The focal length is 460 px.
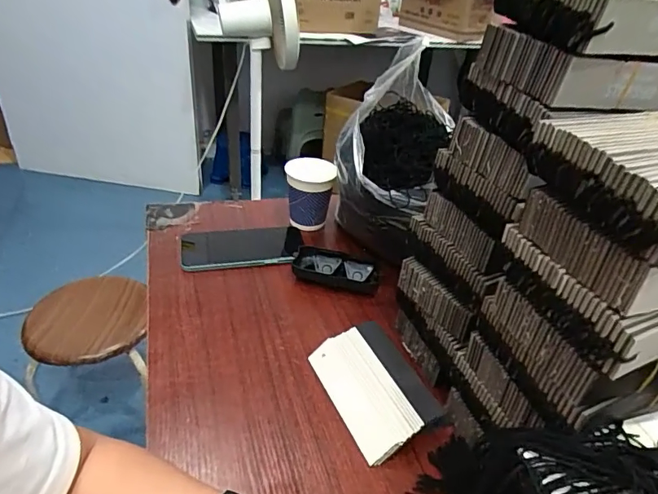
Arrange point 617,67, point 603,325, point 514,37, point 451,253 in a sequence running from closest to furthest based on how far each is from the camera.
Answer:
1. point 603,325
2. point 617,67
3. point 514,37
4. point 451,253

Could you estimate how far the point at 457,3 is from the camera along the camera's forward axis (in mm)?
1904

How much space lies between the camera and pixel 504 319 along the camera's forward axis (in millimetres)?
338

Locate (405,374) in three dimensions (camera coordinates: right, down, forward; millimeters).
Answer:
(72, 121, 435)

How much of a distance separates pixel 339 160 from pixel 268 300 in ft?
0.651

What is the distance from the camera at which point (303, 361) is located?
472 mm

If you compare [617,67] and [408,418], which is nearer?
[617,67]

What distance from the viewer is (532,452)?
28.9 centimetres

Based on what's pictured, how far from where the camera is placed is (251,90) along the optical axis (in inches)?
72.05

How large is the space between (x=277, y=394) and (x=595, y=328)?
287 mm

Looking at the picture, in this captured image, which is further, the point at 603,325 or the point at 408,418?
the point at 408,418

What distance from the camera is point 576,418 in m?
0.288

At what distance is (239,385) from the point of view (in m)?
0.443

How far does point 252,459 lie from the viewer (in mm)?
384

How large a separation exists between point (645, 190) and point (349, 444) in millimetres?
301

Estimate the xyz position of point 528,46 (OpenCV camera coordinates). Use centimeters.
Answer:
(13.9, -13.9, 32.0)

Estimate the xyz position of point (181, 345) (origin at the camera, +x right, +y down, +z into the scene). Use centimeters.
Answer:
(-15.2, 10.1, 47.4)

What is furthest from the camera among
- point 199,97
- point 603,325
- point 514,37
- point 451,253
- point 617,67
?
point 199,97

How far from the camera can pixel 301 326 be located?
51.5cm

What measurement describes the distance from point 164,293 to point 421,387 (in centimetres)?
31.0

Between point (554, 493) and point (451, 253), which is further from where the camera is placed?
point (451, 253)

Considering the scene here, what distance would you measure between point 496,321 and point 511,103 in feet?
0.533

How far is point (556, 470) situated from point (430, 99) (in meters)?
0.482
